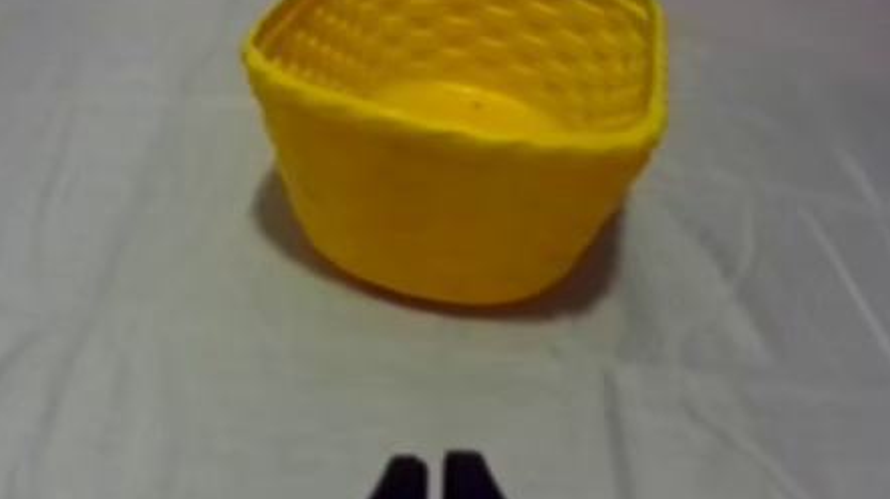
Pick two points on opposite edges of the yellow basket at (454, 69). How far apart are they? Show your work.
True size ≈ 15.6 cm
Edges: (268, 129), (661, 129)
Size in the image = 661 − 268 = 393 px
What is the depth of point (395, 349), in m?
0.335
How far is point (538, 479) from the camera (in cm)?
30.2
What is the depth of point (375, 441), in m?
0.303
